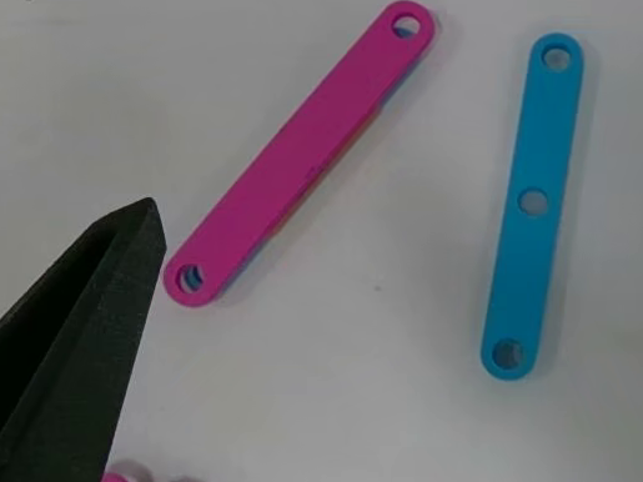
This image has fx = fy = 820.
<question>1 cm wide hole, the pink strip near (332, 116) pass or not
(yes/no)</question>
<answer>no</answer>
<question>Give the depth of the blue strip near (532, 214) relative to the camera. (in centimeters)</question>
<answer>It's about 27 cm away.</answer>
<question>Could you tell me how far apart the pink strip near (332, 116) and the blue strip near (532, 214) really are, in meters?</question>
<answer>Best guess: 0.07 m.</answer>
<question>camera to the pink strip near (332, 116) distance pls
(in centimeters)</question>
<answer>I'd say 27 cm.</answer>
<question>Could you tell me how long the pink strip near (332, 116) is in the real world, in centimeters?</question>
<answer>It measures roughly 13 cm.</answer>
